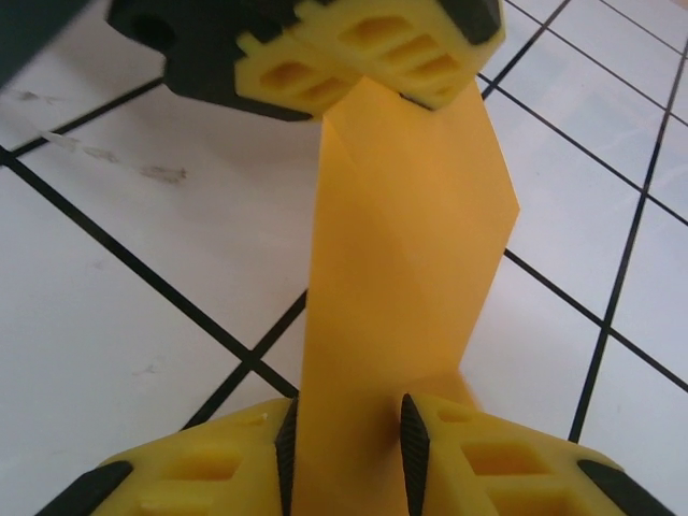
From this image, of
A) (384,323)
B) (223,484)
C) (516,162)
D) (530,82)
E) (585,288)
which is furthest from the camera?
(530,82)

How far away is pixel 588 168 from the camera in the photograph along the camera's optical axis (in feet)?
0.727

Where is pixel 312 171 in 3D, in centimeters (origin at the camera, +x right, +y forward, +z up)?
(-1.2, 16.6, 3.5)

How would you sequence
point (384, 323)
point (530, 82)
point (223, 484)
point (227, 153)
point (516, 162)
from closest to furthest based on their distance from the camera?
1. point (223, 484)
2. point (384, 323)
3. point (227, 153)
4. point (516, 162)
5. point (530, 82)

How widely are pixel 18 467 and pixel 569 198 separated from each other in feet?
0.745

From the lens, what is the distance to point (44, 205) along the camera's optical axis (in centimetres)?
12.8

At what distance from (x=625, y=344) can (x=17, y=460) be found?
20.3 cm

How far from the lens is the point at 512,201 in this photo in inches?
7.35

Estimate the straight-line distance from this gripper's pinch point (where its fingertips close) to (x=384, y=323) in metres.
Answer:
0.027

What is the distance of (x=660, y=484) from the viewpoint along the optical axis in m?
0.143

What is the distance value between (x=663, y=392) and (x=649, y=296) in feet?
0.148

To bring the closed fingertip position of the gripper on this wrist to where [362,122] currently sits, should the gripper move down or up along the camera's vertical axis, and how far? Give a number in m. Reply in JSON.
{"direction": "up", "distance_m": 0.068}

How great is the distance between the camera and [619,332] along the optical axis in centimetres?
17.2

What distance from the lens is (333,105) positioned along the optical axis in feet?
0.316

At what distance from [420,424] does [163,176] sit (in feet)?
0.386

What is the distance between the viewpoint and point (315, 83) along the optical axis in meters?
0.083

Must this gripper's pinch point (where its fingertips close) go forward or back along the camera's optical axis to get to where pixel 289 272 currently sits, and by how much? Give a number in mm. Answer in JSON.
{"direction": "forward", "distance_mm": 49}

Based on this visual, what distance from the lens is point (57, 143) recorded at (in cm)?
13.9

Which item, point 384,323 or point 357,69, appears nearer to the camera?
point 357,69

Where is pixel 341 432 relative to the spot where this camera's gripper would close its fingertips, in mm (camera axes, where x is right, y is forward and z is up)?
(-3, 4, -4)

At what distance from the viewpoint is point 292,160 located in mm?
165

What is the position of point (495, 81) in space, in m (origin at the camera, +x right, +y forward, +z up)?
(0.085, 0.236, 0.101)

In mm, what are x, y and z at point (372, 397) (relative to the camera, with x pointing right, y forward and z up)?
(7, 103, -33)

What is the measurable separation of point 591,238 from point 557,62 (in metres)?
0.138

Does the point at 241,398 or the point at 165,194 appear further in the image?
the point at 165,194

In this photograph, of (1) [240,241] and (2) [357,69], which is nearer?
(2) [357,69]

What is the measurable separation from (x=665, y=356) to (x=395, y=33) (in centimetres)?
17.9
